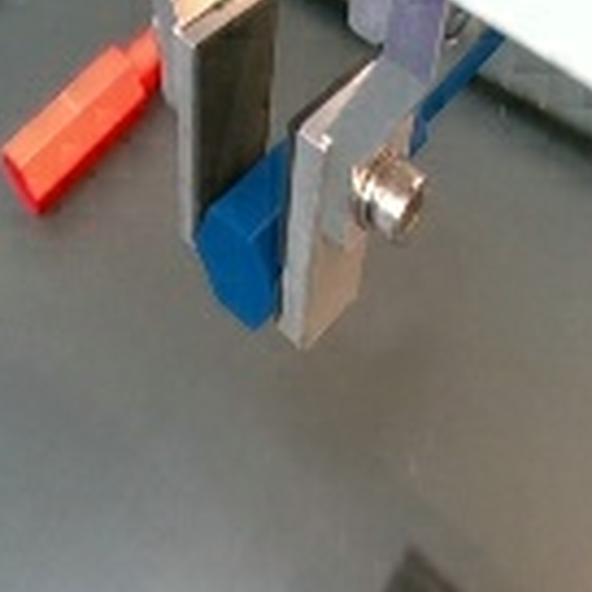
Prompt: Work out whether the spot at pixel (x=450, y=198) or the spot at pixel (x=293, y=237) is the more distant one. Answer in a sentence.
Response: From the camera's viewpoint, the farther of the spot at pixel (x=450, y=198) and the spot at pixel (x=293, y=237) is the spot at pixel (x=450, y=198).

Prompt: Work out whether the spot at pixel (x=211, y=333) or the spot at pixel (x=50, y=41) is the more distant one. Answer in a sentence.
Response: From the camera's viewpoint, the farther of the spot at pixel (x=211, y=333) and the spot at pixel (x=50, y=41) is the spot at pixel (x=50, y=41).

Prompt: Work out whether the spot at pixel (x=376, y=193) or the spot at pixel (x=467, y=415) is the more distant one. Answer in a sentence.
Response: From the camera's viewpoint, the farther of the spot at pixel (x=376, y=193) and the spot at pixel (x=467, y=415) is the spot at pixel (x=467, y=415).

Prompt: What's the distance from my viewpoint to the spot at pixel (x=337, y=472)? Report lengths in inches. Answer in a sentence.
Response: Measured from the camera, the spot at pixel (x=337, y=472) is 8.1 in away.

